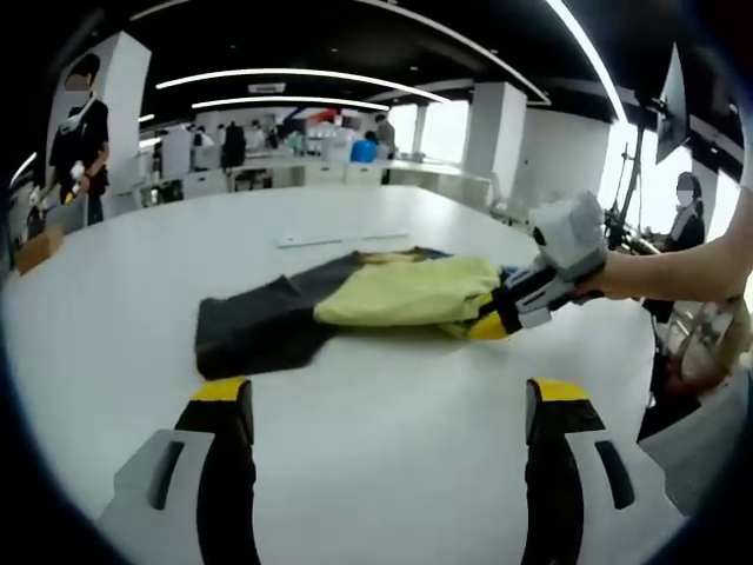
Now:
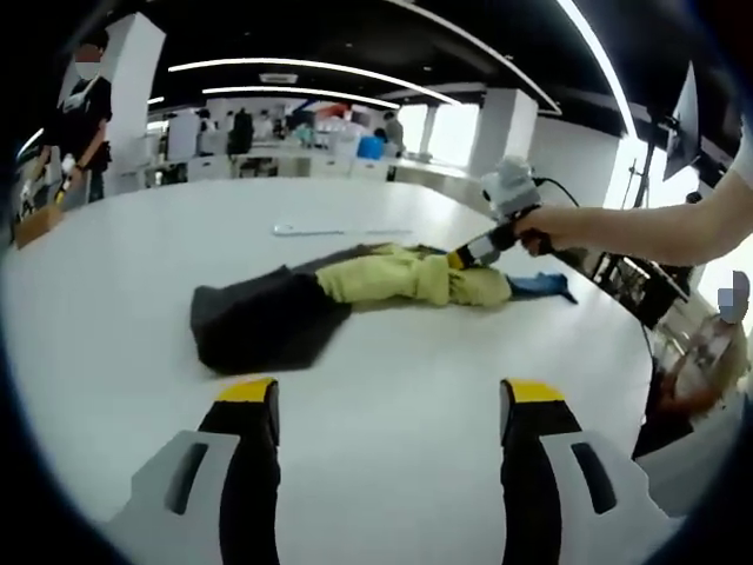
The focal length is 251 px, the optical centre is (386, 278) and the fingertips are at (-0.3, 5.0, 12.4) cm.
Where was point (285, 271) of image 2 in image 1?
[283, 280]
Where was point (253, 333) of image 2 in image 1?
[256, 342]
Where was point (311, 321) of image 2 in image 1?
[311, 329]
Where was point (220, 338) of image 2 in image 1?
[223, 347]
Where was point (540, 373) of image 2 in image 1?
[545, 366]
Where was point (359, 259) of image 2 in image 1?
[356, 267]
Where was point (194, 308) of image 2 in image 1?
[200, 320]
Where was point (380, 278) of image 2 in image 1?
[378, 285]
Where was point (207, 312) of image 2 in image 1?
[212, 323]
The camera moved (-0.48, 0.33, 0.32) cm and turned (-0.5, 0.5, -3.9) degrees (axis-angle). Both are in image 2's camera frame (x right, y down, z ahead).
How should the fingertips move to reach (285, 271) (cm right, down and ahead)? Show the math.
Same point in image 1: (283, 280)
Lens distortion: small
Corrected for the turn = (283, 280) rotated by (0.5, -0.5, 3.9) degrees = (281, 271)
Disparity in x = 281 - 285 = -4 px, too small to triangulate
Depth by eye: about 30.8 cm
Right of the camera: about -13.3 cm
Down from the camera: about -0.9 cm
Offset = (right, down, depth) - fingertips = (-13.3, -0.9, 30.8) - (-0.3, 5.0, 12.4) = (-13.0, -5.9, 18.4) cm
Would the fingertips close on that exact spot? no
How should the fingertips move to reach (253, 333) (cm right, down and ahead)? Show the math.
Same point in image 1: (256, 342)
Lens distortion: too large to triangulate
Depth by eye: about 18.8 cm
Right of the camera: about -11.4 cm
Down from the camera: about 4.7 cm
Offset = (right, down, depth) - fingertips = (-11.4, 4.7, 18.8) - (-0.3, 5.0, 12.4) = (-11.1, -0.3, 6.4) cm
Would the fingertips close on that exact spot? no
